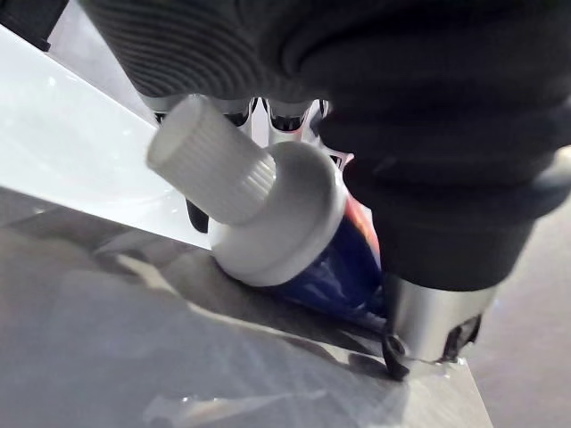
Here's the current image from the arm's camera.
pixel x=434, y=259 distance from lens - 3 inches
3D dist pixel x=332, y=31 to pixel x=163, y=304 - 4 inches
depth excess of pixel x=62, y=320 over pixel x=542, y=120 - 1 inch
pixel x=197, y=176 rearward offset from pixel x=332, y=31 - 2 inches
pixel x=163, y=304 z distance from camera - 4 inches
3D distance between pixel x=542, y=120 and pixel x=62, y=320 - 5 inches
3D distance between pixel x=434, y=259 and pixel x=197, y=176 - 3 inches
